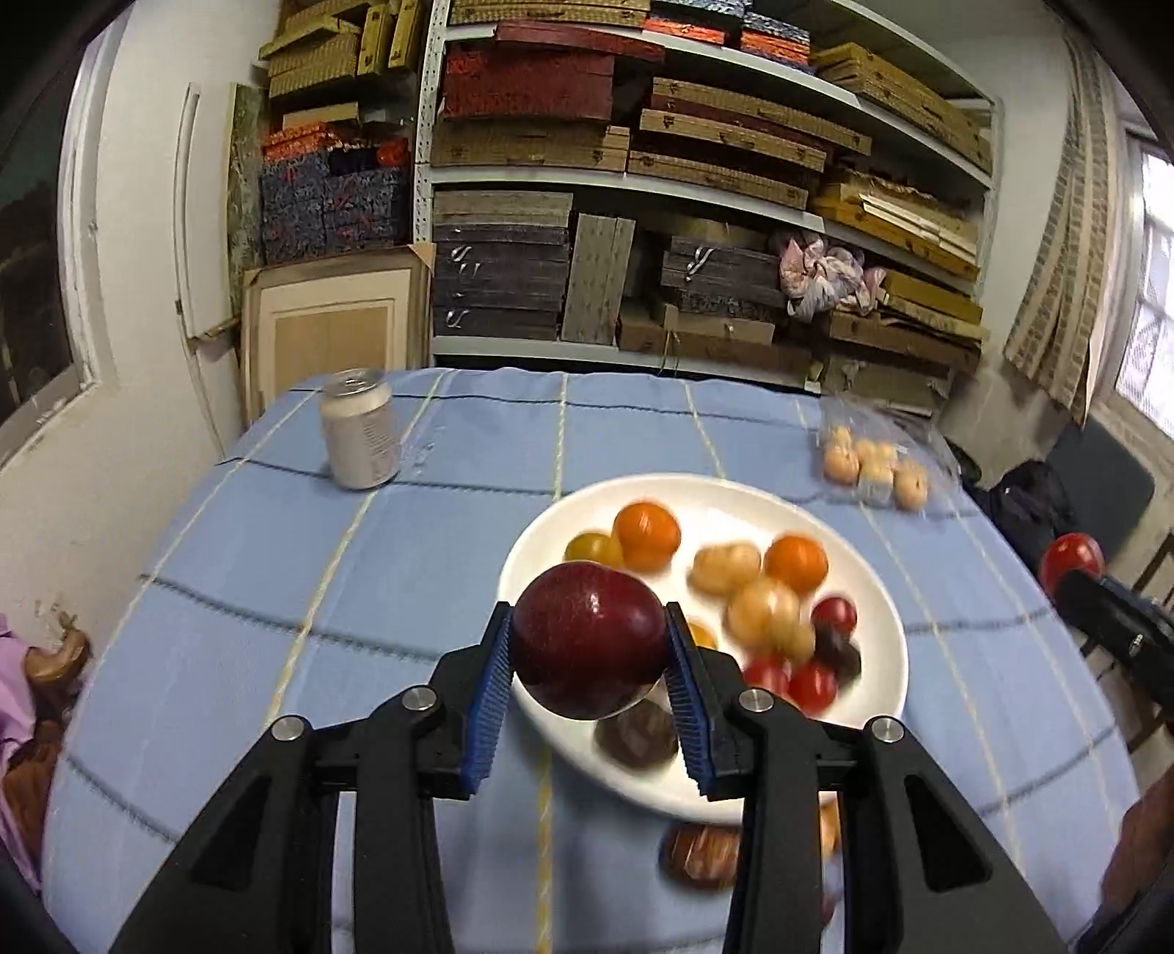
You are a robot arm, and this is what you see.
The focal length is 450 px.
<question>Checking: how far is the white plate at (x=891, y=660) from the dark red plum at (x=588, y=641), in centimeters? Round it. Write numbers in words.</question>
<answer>Twenty-four centimetres</answer>
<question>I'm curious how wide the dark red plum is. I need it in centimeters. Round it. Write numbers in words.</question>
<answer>Four centimetres</answer>
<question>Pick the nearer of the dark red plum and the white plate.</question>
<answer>The dark red plum</answer>
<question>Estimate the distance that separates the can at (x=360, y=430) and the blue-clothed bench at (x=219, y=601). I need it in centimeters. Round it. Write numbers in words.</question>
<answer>Seventeen centimetres</answer>
